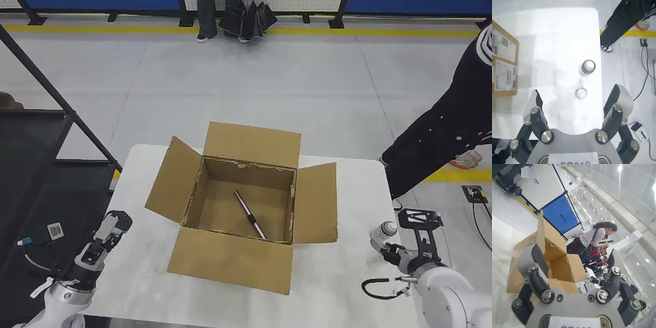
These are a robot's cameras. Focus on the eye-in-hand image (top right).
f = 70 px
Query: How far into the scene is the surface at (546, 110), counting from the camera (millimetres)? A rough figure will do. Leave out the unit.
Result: 328
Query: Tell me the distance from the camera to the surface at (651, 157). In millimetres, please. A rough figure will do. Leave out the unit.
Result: 862
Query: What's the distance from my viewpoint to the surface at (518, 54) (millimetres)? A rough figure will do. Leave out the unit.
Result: 327
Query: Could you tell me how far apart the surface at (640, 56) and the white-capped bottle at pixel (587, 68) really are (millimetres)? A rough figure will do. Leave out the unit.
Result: 1201
